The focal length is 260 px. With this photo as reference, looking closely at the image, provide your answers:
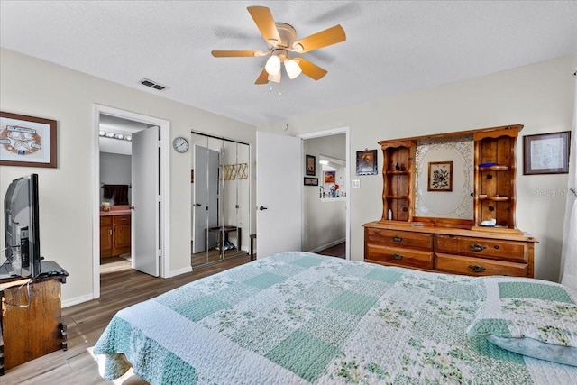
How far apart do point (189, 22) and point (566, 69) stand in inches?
129

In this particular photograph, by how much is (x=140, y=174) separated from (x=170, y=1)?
8.84ft

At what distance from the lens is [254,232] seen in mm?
4777

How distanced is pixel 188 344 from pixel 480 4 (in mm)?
2544

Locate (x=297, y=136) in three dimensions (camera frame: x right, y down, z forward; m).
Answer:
(0.14, -0.91, 4.24)

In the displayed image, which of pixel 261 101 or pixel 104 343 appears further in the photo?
pixel 261 101

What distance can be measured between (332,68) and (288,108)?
4.32ft

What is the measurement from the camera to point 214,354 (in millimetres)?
909

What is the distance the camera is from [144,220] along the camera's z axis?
3.71 m

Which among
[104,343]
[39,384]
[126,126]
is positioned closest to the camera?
[104,343]

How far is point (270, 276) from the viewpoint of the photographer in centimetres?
168

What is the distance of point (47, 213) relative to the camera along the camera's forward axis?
250 cm

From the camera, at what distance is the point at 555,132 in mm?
2365

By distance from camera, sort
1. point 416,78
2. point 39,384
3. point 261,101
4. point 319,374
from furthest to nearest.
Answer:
point 261,101 → point 416,78 → point 39,384 → point 319,374

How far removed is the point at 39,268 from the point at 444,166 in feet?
12.5

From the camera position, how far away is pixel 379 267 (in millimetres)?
1893

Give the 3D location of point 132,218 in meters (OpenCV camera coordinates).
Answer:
(-2.38, 0.40, 3.95)

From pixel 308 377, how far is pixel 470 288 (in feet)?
3.80

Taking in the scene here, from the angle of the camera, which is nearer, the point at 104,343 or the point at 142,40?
the point at 104,343

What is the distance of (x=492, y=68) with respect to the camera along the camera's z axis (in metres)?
2.56

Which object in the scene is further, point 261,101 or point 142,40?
point 261,101

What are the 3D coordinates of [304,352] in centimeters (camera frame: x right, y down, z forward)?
(5, 56, 90)

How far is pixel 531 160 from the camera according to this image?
2469mm
